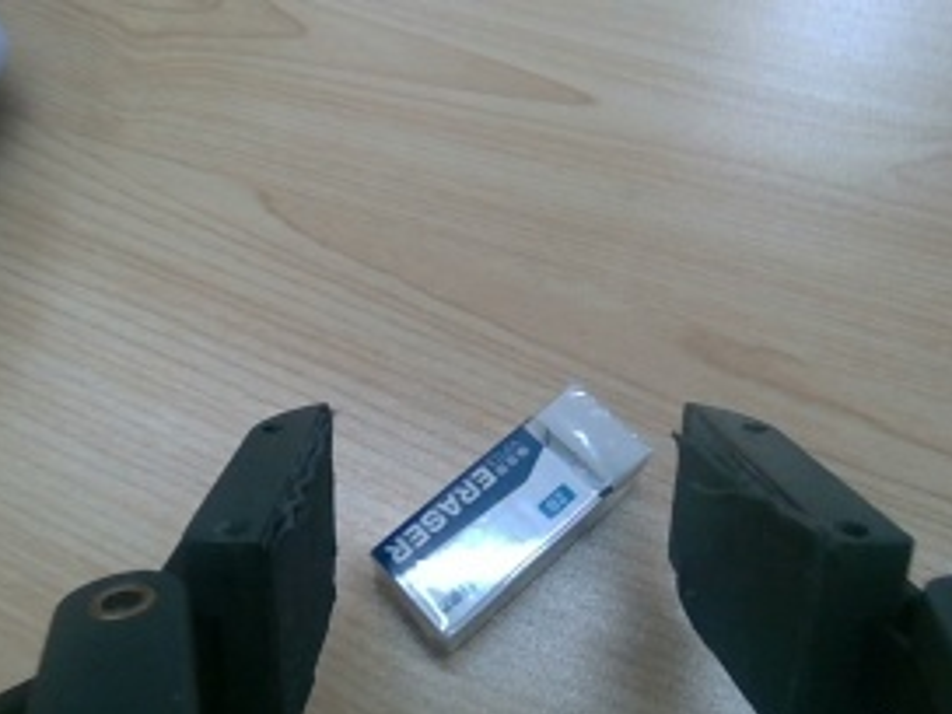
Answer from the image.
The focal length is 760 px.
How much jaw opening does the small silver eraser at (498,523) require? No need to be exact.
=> approximately 2 centimetres
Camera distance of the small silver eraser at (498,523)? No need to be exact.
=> approximately 11 centimetres
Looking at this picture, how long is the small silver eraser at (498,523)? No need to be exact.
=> approximately 4 centimetres
